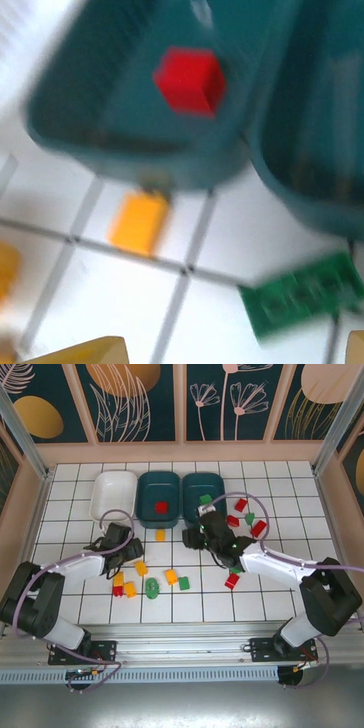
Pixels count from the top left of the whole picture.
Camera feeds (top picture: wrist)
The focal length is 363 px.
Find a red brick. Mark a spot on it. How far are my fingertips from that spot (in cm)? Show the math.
Where the fingertips would meet: at (235, 353), depth: about 9.3 cm
Red brick: at (191, 81), depth: about 26.3 cm
Ahead = object depth - fingertip depth = 26.3 - 9.3 = 17.0 cm
Right of the fingertips: about -2.8 cm
Down from the fingertips: about -13.6 cm
Total distance = sqrt(ahead^2 + right^2 + down^2) = sqrt(17.0^2 + (-2.8)^2 + (-13.6)^2) = 21.9 cm
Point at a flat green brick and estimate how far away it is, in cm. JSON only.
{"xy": [301, 294], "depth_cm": 19.8}
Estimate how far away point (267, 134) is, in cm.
19.9
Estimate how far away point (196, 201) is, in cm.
26.2
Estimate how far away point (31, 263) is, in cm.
27.7
